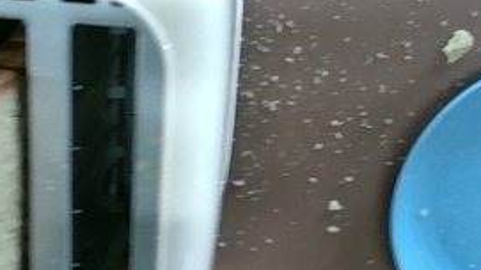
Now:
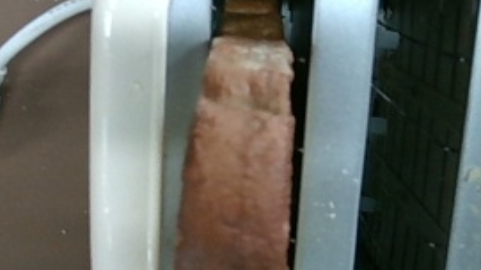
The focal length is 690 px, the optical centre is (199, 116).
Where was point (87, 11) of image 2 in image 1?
out of view
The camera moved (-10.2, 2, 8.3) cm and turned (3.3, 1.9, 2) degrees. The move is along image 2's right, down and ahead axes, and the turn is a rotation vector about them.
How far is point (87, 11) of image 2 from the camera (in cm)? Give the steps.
Match in image 1: out of view, so can't triangulate
Depth by eye ~ 32.8 cm
